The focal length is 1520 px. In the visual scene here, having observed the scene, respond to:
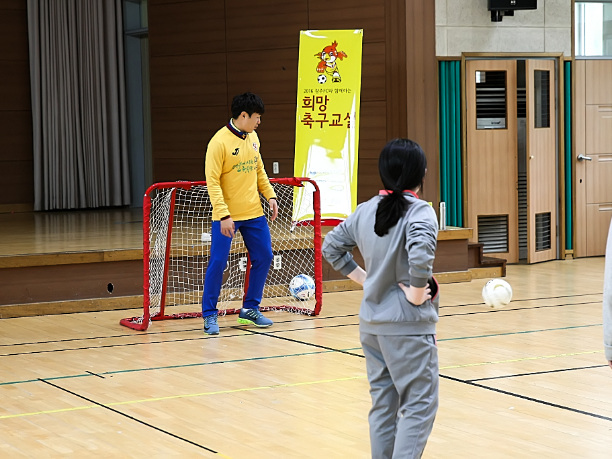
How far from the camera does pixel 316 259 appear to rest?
1168 centimetres

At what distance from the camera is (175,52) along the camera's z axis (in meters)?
18.9

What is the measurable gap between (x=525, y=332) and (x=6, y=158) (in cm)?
1355

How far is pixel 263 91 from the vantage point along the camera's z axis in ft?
56.4

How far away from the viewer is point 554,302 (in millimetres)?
12225

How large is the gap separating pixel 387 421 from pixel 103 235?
10.6 m

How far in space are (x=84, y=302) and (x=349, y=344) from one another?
326cm

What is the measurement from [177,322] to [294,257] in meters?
2.47

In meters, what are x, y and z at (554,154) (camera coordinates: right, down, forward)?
(2.72, -0.82, 16.61)

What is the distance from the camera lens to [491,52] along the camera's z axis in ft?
52.0

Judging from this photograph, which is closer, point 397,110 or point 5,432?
point 5,432

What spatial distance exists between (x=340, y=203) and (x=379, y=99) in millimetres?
1985

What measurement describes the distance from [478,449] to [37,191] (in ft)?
56.2

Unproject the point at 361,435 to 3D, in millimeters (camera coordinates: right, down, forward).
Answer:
(226, 843, 6233)

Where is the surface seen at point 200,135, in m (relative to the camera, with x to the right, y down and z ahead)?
(-1.30, -1.16, 18.75)

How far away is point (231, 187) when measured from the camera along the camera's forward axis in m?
10.1

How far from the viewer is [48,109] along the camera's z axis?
22.2 m

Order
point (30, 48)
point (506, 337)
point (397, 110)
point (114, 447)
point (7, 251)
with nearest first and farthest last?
point (114, 447) → point (506, 337) → point (7, 251) → point (397, 110) → point (30, 48)

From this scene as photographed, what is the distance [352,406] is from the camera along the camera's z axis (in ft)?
22.9

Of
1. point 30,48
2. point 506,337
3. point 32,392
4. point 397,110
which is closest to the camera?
point 32,392

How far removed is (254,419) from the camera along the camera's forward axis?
21.8ft

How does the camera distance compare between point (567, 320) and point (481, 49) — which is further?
point (481, 49)

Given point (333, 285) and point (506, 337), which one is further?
point (333, 285)
